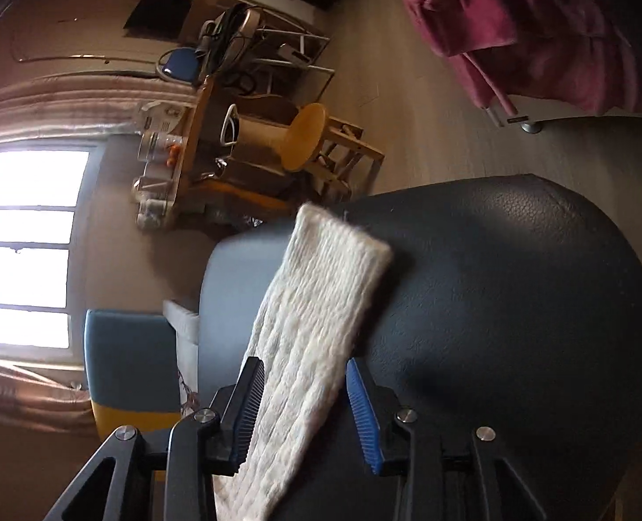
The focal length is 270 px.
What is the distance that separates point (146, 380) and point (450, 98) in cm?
135.1

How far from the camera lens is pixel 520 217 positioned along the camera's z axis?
8.8 centimetres

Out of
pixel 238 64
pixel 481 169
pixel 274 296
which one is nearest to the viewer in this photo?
pixel 274 296

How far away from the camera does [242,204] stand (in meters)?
0.88

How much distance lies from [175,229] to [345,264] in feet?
3.85

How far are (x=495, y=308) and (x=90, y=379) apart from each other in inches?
47.11

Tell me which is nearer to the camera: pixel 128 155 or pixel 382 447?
pixel 382 447

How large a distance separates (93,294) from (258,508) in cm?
118.5

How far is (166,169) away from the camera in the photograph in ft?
2.78

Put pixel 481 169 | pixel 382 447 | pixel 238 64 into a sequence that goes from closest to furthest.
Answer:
pixel 382 447
pixel 481 169
pixel 238 64

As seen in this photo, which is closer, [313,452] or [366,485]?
[366,485]

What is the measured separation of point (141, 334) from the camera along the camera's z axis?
794mm

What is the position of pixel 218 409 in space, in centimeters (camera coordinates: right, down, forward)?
(-3.4, 4.9, 7.7)

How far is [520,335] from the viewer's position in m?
0.08

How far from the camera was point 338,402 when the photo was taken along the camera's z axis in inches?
6.01

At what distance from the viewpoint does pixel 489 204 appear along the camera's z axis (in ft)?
0.33

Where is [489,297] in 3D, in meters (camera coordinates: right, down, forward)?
(0.070, 0.013, 0.096)

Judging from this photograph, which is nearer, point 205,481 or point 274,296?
point 205,481

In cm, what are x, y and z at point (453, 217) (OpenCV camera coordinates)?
(6.1, -2.1, 11.5)

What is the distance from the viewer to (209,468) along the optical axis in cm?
5.3

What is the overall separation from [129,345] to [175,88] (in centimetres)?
109.9

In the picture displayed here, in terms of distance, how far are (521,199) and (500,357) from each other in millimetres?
65

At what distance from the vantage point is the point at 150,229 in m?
1.06
